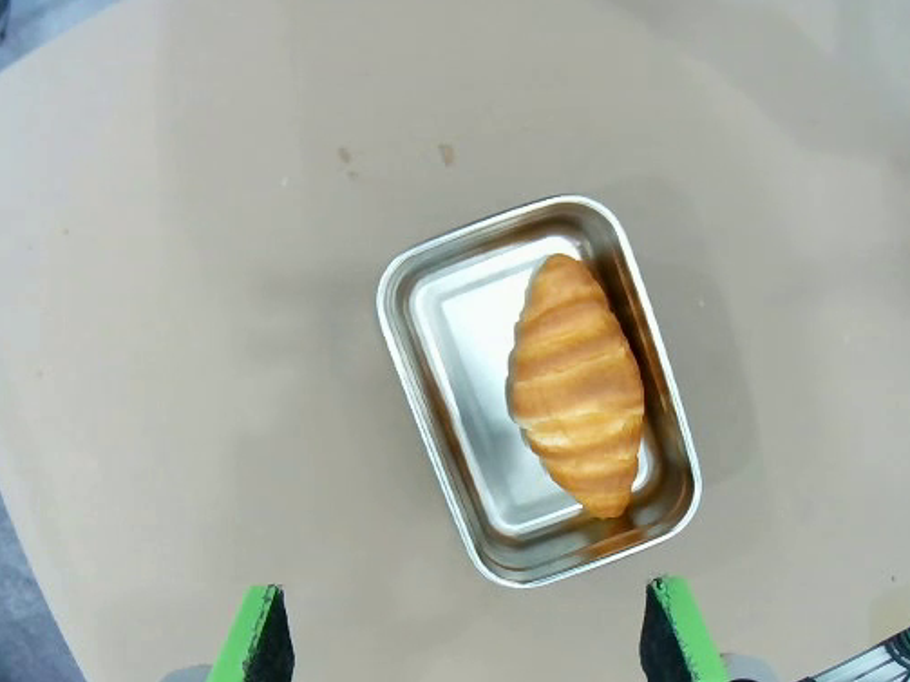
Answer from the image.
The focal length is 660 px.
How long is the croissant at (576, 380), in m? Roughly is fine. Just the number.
0.13
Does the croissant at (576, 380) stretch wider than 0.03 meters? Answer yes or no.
Yes
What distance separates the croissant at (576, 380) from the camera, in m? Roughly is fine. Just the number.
0.33
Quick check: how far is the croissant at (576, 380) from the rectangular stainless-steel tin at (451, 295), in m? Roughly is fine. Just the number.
0.09
